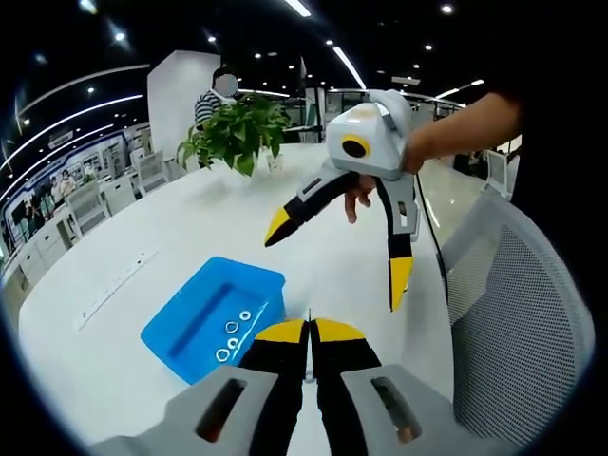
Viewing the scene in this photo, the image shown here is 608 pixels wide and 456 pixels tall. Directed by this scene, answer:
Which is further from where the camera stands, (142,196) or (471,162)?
(471,162)

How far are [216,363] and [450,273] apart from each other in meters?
0.397

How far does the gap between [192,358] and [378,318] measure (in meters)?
0.243

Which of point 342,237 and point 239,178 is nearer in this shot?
point 342,237

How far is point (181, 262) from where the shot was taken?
0.339 meters

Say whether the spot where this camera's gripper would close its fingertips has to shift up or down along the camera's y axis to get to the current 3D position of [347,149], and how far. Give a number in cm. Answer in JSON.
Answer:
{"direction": "up", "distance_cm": 13.1}

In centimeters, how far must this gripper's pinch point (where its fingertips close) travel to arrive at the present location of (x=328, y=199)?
14.1

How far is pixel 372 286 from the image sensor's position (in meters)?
0.282

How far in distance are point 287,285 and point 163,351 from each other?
0.206 m

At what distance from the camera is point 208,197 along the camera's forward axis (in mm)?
645

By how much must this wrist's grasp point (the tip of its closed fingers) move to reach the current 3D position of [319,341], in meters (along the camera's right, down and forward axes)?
(0.002, -0.007, -0.034)

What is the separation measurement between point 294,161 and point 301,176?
322mm

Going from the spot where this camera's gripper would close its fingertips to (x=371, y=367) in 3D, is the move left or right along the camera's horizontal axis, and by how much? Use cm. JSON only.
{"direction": "right", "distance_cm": 2.0}

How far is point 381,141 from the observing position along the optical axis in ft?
0.484

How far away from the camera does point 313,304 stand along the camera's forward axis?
0.261 meters

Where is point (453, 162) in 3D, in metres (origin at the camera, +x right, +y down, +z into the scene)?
(3.650, -1.670, 3.888)

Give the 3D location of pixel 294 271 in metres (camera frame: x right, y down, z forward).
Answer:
(-0.024, 0.068, 0.321)

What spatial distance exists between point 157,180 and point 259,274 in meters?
2.710

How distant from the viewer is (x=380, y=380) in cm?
5.0

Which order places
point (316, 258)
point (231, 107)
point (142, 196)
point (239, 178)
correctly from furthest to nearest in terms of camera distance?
point (142, 196) → point (239, 178) → point (231, 107) → point (316, 258)

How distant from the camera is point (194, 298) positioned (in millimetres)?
231

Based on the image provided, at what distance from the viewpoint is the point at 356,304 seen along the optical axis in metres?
0.256

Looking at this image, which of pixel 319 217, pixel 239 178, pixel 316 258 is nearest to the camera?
pixel 316 258

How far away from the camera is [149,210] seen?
23.45 inches

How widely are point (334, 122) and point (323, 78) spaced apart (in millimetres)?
5848

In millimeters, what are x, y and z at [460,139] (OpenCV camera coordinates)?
(186, -111, 176)
